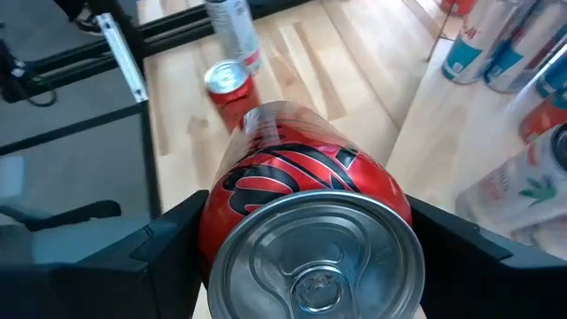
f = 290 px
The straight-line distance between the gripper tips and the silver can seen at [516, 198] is 22.3 centimeters.
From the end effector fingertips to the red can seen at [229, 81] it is 28.7 centimeters.
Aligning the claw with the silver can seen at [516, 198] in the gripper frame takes 18.3 centimeters to the right and 5.9 centimeters down.
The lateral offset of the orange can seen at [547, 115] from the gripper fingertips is 28.2 centimeters to the right.
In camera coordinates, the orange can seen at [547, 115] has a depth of 31.4 centimeters.
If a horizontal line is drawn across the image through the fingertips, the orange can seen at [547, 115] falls above it.
